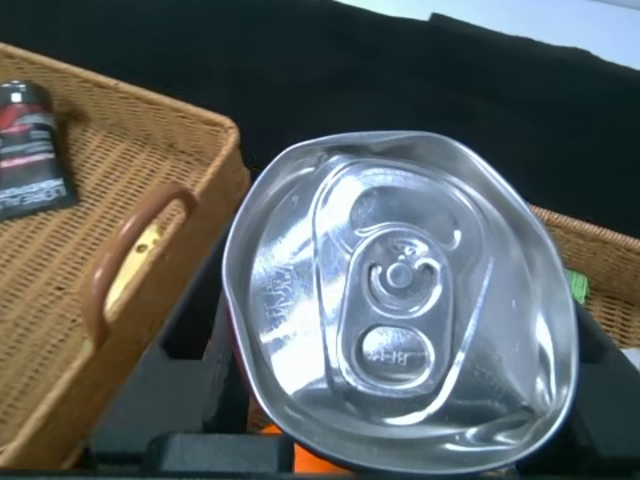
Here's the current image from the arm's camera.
depth from camera for the point at (634, 138)
434 mm.
Depth to the point at (304, 330), please.
81 mm.
From the camera, how far is the point at (428, 35)?
511 mm.
From where this photo was taken, how far away is the point at (580, 84)?
471 mm.
Is the point at (575, 164) or the point at (304, 50) the nearer one?
The point at (575, 164).
